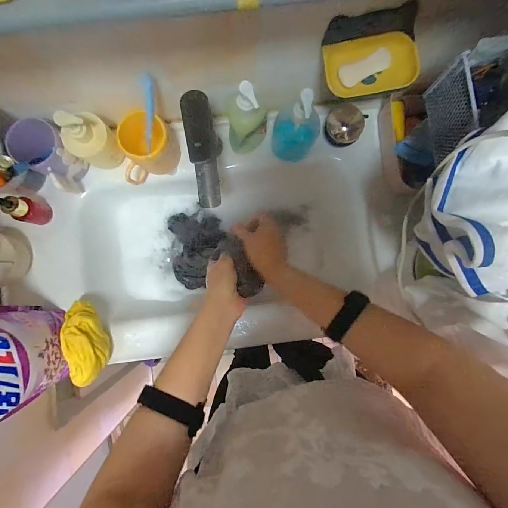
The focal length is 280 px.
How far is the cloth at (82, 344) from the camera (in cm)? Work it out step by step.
Edges: (74, 302), (96, 378)
Physical size ≈ 14.9 cm
Size in pixels = √((96 − 74)² + (378 − 302)²) = 79 px
Depth = focal length × physical size ÷ size in pixels = 280 × 14.9 ÷ 79 = 52.8 cm
